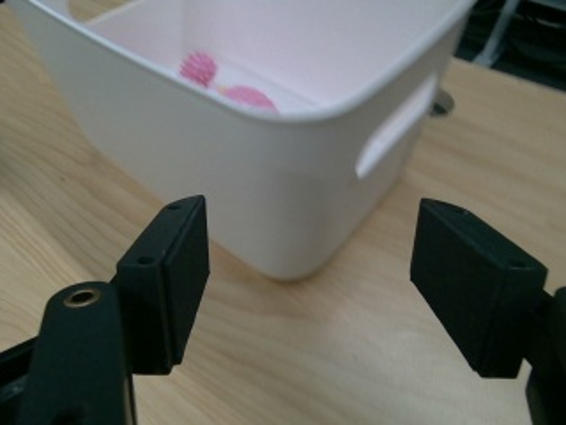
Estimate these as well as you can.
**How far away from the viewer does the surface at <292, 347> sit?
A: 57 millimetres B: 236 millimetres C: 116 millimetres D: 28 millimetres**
B

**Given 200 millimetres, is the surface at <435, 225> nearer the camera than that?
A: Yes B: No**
A

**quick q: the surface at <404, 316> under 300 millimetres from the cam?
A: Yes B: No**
A

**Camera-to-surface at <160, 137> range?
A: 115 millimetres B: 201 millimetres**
B

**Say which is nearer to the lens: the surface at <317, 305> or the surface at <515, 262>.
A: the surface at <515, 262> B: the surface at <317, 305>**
A

